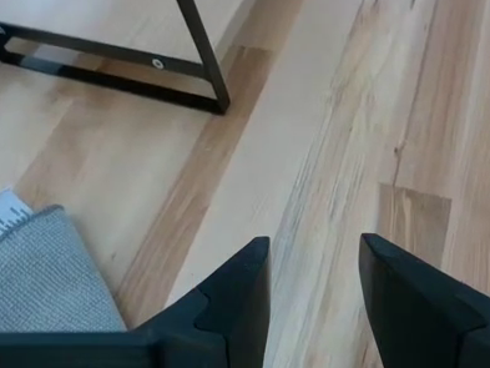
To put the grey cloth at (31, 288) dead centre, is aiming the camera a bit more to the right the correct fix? no
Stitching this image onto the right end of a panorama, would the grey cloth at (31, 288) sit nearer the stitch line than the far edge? yes
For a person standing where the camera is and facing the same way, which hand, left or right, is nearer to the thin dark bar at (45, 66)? left
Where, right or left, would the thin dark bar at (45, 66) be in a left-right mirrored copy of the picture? right
